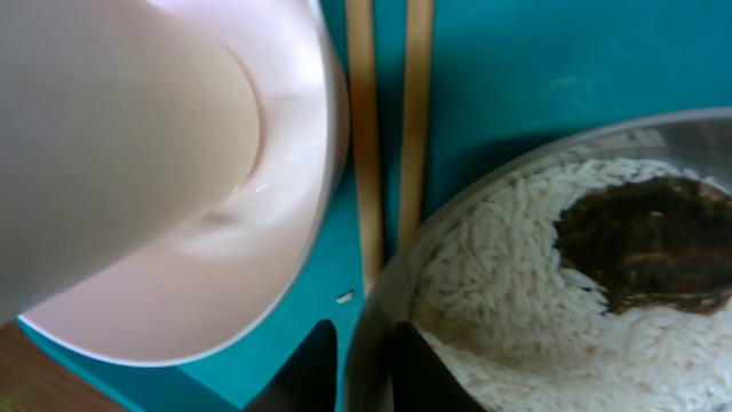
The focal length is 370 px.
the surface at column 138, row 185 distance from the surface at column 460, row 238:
7.5 cm
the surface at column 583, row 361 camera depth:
9.7 cm
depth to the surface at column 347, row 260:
12.2 cm
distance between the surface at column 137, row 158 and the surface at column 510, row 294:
9.1 cm
